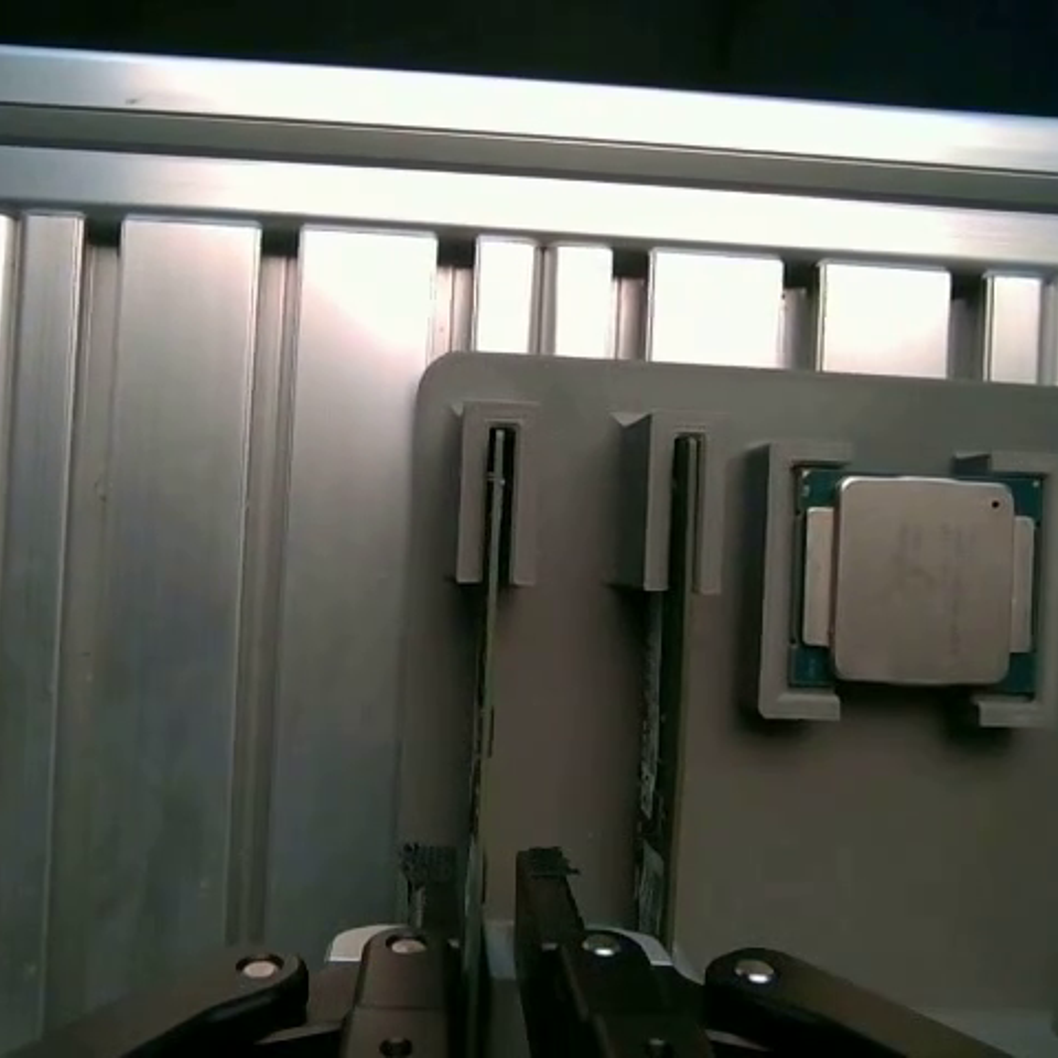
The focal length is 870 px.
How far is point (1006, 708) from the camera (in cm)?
18.1
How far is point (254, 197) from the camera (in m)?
0.191
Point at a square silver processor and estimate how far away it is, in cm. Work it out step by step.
Location: (924, 545)
Opposite edges: (921, 685), (926, 480)
Size in pixels = sqrt((926 - 921)^2 + (685 - 480)^2) = 205 px
True size: about 4.2 cm
Depth = focal length * true size / size in pixels = 870 * 4.2 / 205 = 17.8 cm
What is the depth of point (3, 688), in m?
0.186
